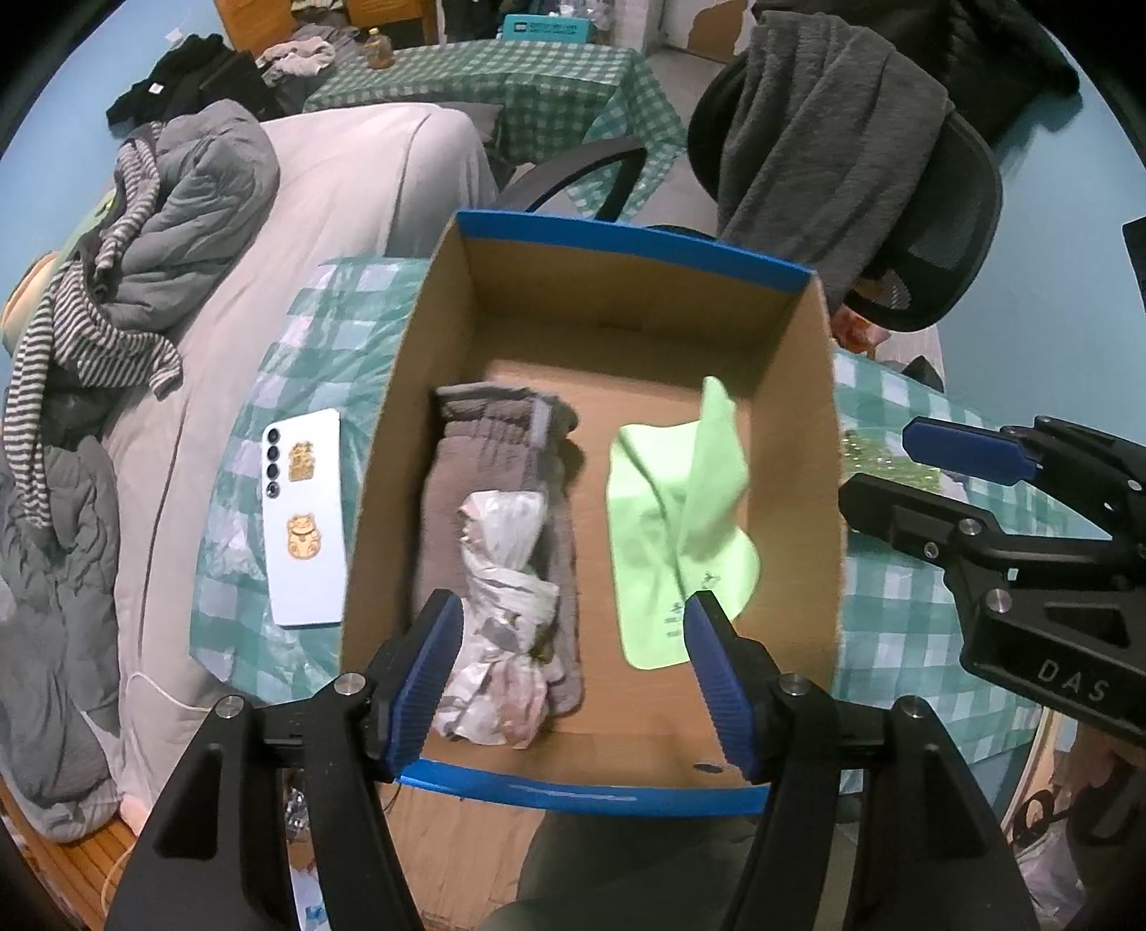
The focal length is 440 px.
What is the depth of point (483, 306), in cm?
31.5
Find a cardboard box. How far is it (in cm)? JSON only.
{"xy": [614, 318], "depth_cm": 31.1}
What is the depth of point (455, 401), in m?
0.240
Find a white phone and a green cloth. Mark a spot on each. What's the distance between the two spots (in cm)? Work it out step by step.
White phone: at (300, 447), depth ≈ 29.4 cm
Green cloth: at (674, 489), depth ≈ 26.3 cm
Offset in the image plane ≈ 27.4 cm
Depth offset = 29.4 - 26.3 = 3.1 cm
Total distance = √(offset in the image plane² + depth offset²) = √(27.4² + 3.1²) = 27.6 cm
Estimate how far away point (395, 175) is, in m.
0.688
